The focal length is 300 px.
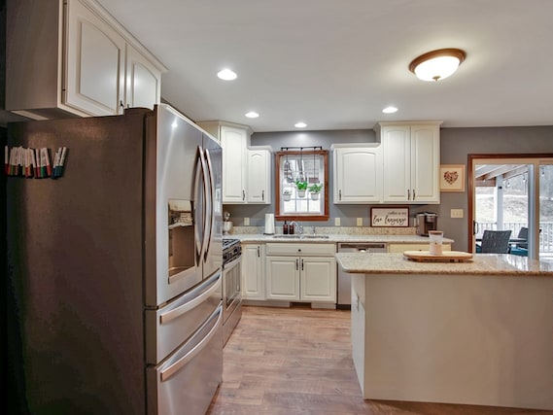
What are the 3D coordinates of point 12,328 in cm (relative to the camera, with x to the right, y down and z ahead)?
(-128, 58, 142)

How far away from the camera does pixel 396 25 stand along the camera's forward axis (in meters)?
1.82

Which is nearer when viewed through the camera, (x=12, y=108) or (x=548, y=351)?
(x=12, y=108)

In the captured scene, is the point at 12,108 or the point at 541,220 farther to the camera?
the point at 541,220

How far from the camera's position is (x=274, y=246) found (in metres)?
3.67

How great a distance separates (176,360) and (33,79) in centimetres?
155

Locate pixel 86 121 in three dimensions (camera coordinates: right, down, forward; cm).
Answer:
(-87, -40, 134)

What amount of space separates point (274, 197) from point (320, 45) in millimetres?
2464

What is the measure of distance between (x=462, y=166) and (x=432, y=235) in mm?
2503

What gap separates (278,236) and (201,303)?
90.4 inches

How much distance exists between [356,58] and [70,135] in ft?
6.34

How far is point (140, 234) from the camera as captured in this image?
4.26 feet

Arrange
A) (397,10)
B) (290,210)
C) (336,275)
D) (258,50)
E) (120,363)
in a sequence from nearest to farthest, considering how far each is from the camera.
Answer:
1. (120,363)
2. (397,10)
3. (258,50)
4. (336,275)
5. (290,210)

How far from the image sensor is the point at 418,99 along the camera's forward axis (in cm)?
306

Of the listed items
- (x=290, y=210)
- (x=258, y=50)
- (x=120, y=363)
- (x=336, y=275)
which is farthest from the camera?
(x=290, y=210)

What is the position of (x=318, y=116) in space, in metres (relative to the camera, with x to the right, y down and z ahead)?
(0.51, -1.11, 3.61)

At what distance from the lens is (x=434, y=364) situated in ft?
6.26

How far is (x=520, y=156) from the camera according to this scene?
402cm

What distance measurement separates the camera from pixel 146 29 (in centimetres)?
184

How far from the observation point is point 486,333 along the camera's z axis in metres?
1.87

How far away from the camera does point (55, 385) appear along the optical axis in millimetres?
1370

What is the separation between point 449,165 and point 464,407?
310cm
